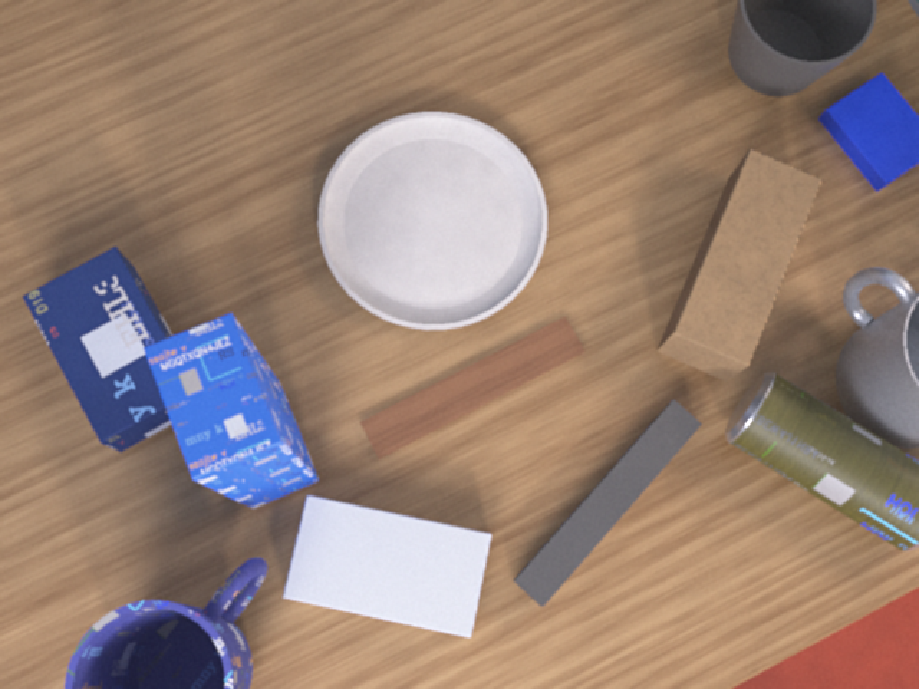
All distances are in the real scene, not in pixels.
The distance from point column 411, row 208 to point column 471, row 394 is 134 millimetres.
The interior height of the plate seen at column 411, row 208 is 8 millimetres.
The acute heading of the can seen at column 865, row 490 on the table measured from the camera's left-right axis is 33 deg.
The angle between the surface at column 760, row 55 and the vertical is 8 deg.
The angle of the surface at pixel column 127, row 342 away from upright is 90 deg.
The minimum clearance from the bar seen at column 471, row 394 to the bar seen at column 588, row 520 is 63 millimetres.
